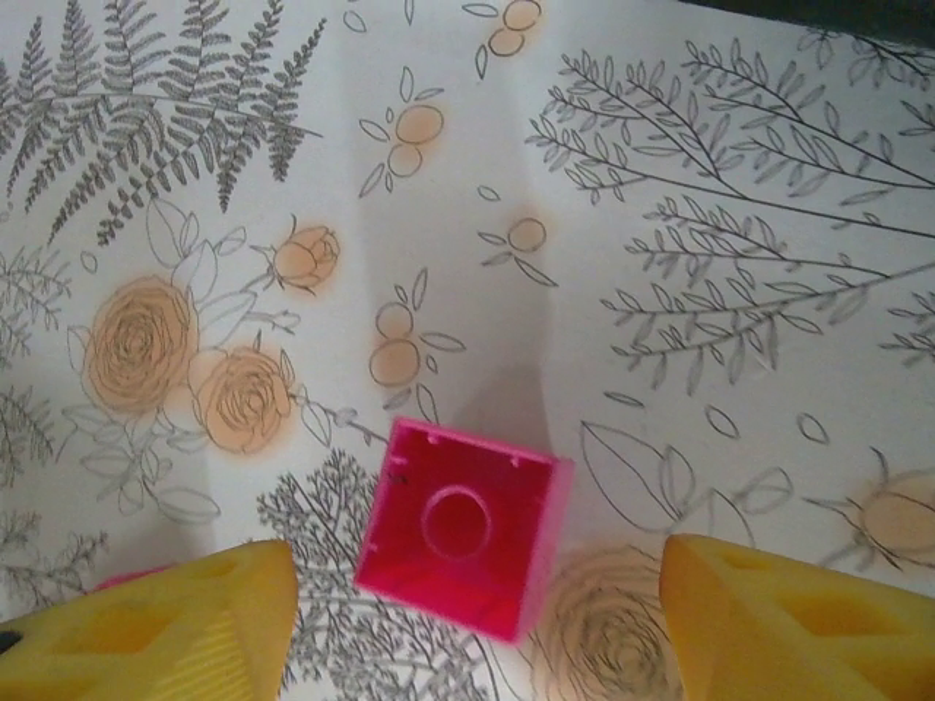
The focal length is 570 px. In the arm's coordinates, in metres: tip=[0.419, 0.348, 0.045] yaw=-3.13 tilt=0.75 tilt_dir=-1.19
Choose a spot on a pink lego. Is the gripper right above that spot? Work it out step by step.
Pink lego: at (469, 510)
Where the gripper would land: (486, 564)
Gap right in the picture ~ -0.004 m
Gap up in the picture ~ 0.009 m
Picture right, in the arm's axes = (cos(yaw), sin(yaw)) = (cos(-3.13), sin(-3.13)) = (-1.000, -0.012)
Picture up, in the arm's axes = (-sin(yaw), cos(yaw)) = (0.012, -1.000)
Move = gap right * picture right + gap up * picture up = -0.004 * (-1.000, -0.012) + 0.009 * (0.012, -1.000) = (0.004, -0.009) m
New position = tip + move = (0.419, 0.348) + (0.004, -0.009) = (0.423, 0.339) m
Length of the move = sqrt(0.004**2 + (-0.009)**2) = 0.010 m
Lined up (within 0.02 m)? 0.010 < 0.02, so yes
